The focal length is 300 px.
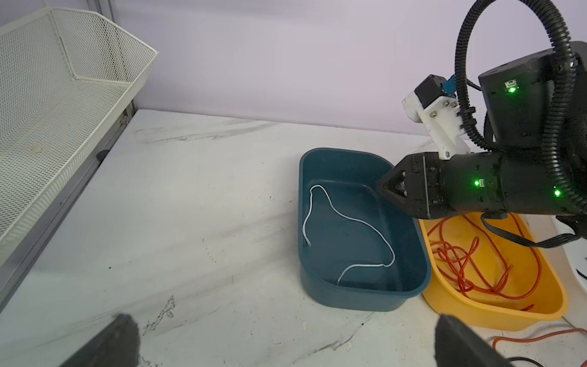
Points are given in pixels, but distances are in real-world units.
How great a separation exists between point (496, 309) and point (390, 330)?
0.12 metres

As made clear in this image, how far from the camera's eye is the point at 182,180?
50.8 cm

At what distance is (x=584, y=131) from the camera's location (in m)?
0.20

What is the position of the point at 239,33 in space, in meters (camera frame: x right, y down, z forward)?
(-0.108, -0.279, 0.574)

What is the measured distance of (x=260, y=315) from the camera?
0.37 metres

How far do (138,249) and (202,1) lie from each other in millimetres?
422

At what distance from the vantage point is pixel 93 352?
7.5 centimetres

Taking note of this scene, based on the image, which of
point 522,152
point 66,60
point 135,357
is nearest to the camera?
point 135,357

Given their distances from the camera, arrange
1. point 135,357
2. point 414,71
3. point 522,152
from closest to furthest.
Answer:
point 135,357 < point 522,152 < point 414,71

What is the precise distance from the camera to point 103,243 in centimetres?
41.4

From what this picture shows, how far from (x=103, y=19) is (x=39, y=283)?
328mm

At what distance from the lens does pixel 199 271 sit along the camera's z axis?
40.3cm

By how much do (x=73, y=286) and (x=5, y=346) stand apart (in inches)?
2.92

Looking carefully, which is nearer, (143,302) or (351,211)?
(143,302)

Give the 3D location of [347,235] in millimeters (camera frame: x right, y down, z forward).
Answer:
(83, 74, 465)

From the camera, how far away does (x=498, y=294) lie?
421mm

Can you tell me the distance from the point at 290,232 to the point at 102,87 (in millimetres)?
350

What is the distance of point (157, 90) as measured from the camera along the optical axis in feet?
2.13

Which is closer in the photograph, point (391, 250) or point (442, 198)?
point (442, 198)

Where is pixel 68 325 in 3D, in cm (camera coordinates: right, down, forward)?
(-25.4, 14.9, 34.1)

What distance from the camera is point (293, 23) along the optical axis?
0.56 m

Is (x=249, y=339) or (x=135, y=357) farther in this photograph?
(x=249, y=339)

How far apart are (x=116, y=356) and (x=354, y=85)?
644mm
